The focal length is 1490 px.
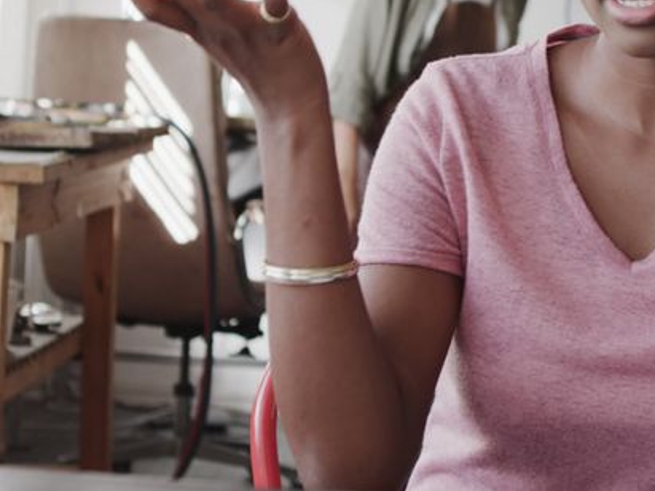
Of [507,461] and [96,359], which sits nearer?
[507,461]

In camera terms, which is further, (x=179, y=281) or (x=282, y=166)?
(x=179, y=281)

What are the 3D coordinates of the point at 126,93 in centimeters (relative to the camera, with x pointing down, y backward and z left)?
(-38, -378, 50)

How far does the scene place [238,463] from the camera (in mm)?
4161

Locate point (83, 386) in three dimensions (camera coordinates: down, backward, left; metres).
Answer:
(0.31, -3.36, 0.53)

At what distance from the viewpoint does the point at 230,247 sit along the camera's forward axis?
3615mm

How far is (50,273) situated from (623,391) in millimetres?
2666

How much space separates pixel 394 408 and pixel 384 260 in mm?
137

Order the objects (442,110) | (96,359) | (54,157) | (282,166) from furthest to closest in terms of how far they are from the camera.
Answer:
(96,359), (54,157), (442,110), (282,166)

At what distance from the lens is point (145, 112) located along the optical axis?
12.1ft

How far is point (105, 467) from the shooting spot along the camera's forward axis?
359 centimetres

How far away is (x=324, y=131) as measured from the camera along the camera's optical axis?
1.15m

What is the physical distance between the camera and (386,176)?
136 cm

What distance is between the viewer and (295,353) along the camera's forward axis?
120 centimetres

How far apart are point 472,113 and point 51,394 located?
3.80 meters

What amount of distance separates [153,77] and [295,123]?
2.53 meters

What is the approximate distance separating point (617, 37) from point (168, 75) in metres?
2.33

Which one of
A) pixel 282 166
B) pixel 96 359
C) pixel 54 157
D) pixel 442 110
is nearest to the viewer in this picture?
pixel 282 166

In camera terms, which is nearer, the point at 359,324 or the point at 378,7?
the point at 359,324

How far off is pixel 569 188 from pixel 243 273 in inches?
92.3

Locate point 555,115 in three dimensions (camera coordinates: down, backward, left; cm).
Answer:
(-12, -139, -21)

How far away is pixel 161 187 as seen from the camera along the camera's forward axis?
12.3 ft

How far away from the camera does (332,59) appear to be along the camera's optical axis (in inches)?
207
